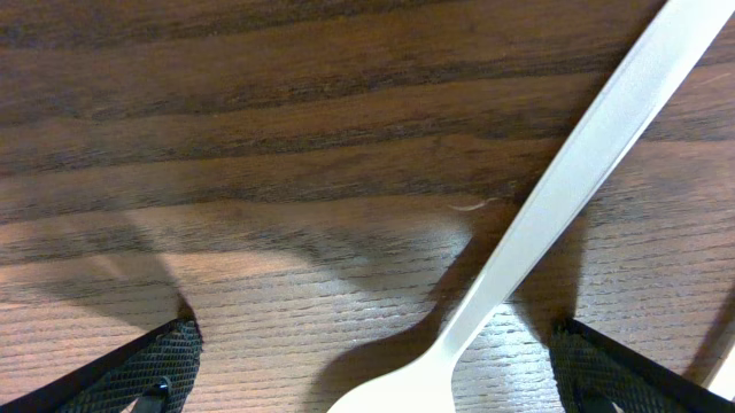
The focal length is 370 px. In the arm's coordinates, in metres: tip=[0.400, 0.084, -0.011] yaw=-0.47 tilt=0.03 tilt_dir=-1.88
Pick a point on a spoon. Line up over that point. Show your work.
Spoon: pixel (411, 389)
Going straight down, the gripper lands at: (366, 334)
Error right in the image ≈ 0.012 m
Error up in the image ≈ -0.011 m
Image right, in the arm's axes = (cos(yaw), sin(yaw)) = (cos(-0.47), sin(-0.47)) = (0.892, -0.453)
Image up, in the arm's axes = (-sin(yaw), cos(yaw)) = (0.453, 0.892)
Move = error right · image right + error up · image up = 0.012 · (0.892, -0.453) + (-0.011) · (0.453, 0.892) = (0.006, -0.015) m
Target = tip + move = (0.400, 0.084) + (0.006, -0.015) = (0.406, 0.069) m
Distance to move = √(0.006² + (-0.015)²) = 0.016 m
Already lined up (within 0.02 m)? 0.016 < 0.02, so yes
